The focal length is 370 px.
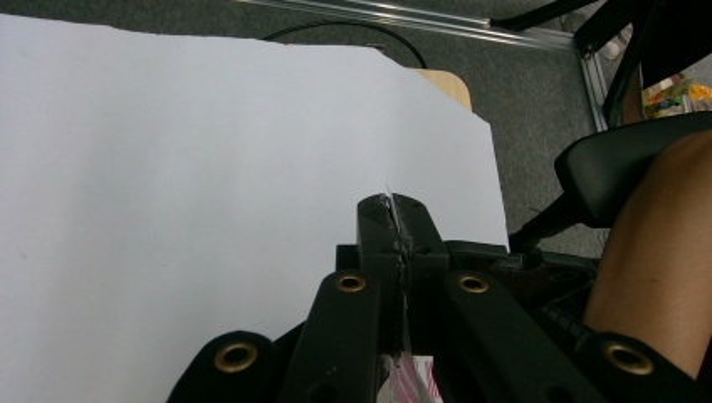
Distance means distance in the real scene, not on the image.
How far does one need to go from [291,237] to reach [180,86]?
5.91 inches

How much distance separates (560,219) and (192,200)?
44.5 centimetres

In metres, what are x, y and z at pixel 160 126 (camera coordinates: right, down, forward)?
(-0.149, -0.057, 0.275)

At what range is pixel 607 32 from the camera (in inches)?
47.95

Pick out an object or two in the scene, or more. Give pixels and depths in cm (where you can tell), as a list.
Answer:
- black chair (620, 168): 34.0 cm
- bag (412, 382)

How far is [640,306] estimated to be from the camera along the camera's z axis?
0.242 m

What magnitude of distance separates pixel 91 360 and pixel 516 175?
3.707 ft

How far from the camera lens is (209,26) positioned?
3.569 ft

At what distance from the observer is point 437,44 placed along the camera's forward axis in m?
1.207

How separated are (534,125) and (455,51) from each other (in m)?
0.357

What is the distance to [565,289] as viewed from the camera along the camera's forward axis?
12.8 cm

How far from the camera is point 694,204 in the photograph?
0.871 ft

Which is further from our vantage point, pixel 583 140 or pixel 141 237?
pixel 583 140

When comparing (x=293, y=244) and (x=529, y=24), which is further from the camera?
(x=529, y=24)

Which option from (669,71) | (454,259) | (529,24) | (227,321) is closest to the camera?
(454,259)

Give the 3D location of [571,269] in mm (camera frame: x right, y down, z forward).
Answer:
(66, 21, 111)

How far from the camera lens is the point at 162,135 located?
274 millimetres

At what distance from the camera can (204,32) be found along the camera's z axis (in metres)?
1.080
